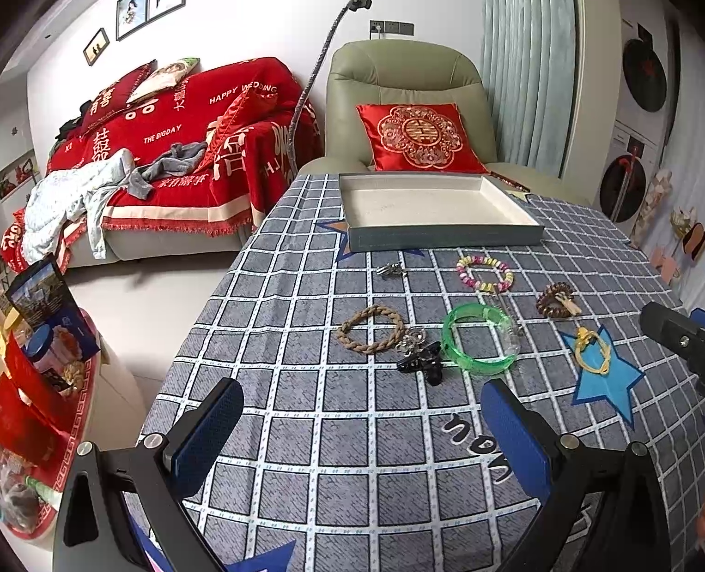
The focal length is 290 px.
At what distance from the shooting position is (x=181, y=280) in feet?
3.972

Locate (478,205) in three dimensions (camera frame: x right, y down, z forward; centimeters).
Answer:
(22.3, -14.4, 45.8)

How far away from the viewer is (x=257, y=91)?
1191 mm

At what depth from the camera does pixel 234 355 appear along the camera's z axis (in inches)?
9.35

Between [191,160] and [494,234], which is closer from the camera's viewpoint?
[494,234]

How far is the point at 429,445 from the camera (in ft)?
0.558

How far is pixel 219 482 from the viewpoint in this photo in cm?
14.9

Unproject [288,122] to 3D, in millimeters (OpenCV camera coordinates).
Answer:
(-293, -737, 1108)

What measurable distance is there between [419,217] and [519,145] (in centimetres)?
107.1

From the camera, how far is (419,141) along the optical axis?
0.886m

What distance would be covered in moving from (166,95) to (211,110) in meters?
0.382

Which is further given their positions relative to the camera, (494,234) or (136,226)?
(136,226)

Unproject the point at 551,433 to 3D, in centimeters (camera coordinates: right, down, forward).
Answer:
(6.0, 4.4, 6.2)

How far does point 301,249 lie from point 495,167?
0.990m

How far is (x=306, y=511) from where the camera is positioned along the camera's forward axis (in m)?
0.137

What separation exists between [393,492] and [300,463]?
0.216 ft

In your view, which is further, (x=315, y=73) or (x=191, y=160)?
(x=191, y=160)

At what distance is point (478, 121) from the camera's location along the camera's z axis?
3.404 feet

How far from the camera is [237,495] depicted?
143 millimetres

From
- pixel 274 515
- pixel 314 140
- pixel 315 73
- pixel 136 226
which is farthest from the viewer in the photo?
pixel 314 140

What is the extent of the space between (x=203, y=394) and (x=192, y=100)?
1.707m

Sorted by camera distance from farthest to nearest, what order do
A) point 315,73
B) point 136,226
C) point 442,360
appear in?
point 136,226
point 315,73
point 442,360

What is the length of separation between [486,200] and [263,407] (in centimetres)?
50.1
